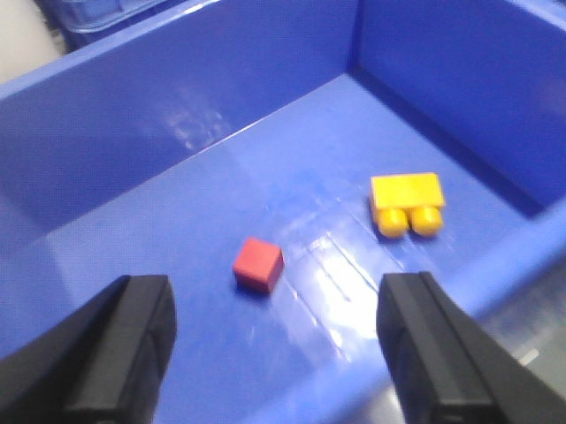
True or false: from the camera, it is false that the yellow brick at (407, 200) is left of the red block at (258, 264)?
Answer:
true
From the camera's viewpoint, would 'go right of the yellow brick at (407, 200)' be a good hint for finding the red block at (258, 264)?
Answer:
no
